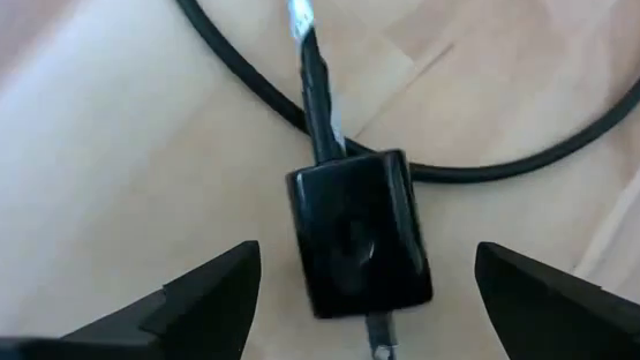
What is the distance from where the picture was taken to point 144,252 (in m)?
0.112

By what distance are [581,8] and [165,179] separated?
6.31 inches

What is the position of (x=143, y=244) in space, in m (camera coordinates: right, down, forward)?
(-0.052, 0.019, 0.112)

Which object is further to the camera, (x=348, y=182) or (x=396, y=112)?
(x=396, y=112)

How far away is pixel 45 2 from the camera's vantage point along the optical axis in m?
0.112

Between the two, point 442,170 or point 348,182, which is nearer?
point 348,182

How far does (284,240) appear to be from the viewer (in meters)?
0.118

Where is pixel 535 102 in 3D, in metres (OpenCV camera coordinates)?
(0.078, -0.028, 0.133)

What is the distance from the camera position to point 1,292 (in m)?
0.107

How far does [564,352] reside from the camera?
6.8 centimetres

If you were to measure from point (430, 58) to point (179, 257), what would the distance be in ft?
0.343

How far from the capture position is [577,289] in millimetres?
71

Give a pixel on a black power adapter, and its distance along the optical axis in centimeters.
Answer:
(358, 229), 9.2 centimeters

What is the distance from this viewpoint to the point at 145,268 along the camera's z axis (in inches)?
4.41

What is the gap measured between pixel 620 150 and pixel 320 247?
12.6 centimetres

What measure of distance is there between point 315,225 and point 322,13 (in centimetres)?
7.2

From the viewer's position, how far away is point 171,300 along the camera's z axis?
7.0 cm
